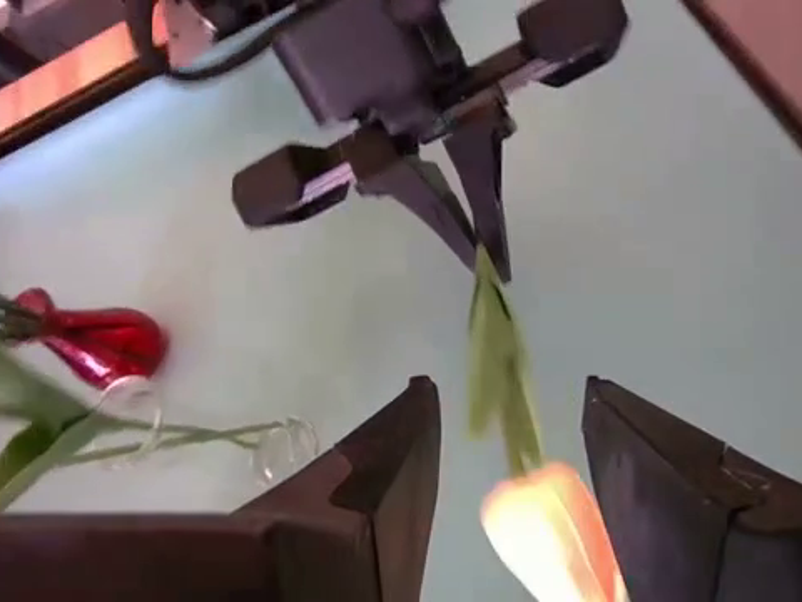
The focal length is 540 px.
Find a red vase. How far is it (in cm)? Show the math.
Pixel: (109, 341)
Endpoints: (79, 375), (94, 310)
Size in pixels = sqrt((94 - 79)^2 + (375 - 310)^2) = 67 px
Actual size: about 5.2 cm
Distance = focal length * actual size / size in pixels = 540 * 5.2 / 67 = 41.9 cm
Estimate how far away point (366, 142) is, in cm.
23.7
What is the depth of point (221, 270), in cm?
46.4
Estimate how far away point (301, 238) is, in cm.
45.3
